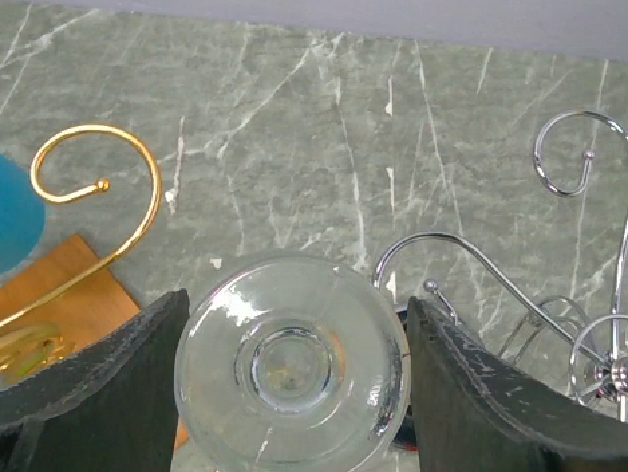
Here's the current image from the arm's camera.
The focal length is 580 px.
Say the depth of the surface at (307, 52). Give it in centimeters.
approximately 64.1 cm
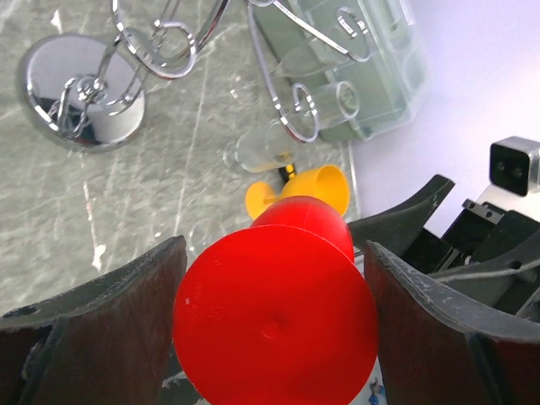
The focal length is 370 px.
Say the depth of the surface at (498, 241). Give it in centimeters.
approximately 27.3 cm
